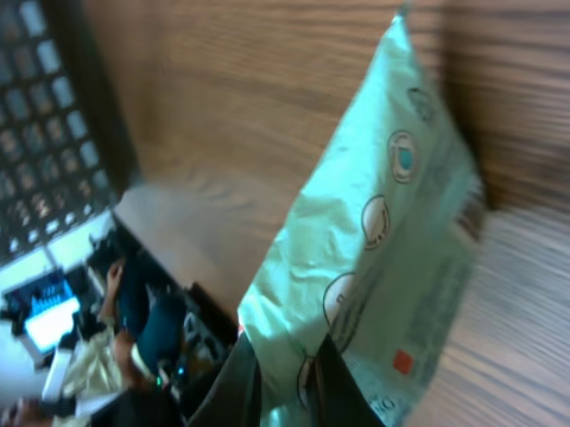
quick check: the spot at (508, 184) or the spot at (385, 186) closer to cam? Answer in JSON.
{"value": "spot at (385, 186)"}
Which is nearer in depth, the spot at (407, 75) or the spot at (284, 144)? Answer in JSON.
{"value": "spot at (407, 75)"}
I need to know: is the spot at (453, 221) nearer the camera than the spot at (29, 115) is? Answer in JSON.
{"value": true}
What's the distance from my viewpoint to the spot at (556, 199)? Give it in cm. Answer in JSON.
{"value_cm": 11.8}
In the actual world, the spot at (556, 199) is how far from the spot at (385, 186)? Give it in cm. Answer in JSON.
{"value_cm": 7.3}
